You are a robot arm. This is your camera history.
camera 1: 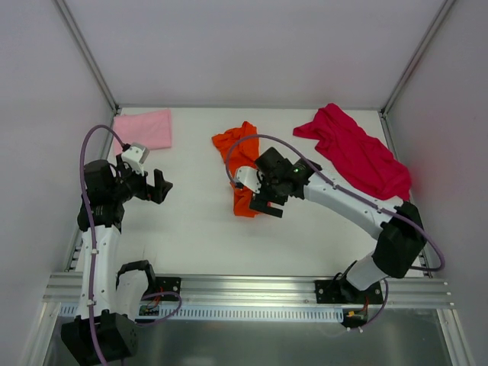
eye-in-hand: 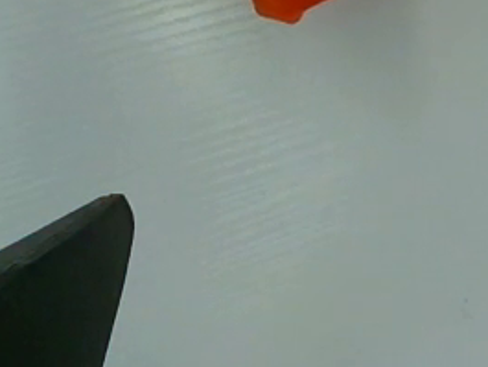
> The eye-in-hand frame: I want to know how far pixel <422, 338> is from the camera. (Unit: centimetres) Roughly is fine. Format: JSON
{"result_cm": 36}
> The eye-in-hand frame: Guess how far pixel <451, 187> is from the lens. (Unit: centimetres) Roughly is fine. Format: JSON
{"result_cm": 31}
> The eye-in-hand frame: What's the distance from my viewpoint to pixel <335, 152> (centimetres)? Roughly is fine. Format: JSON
{"result_cm": 29}
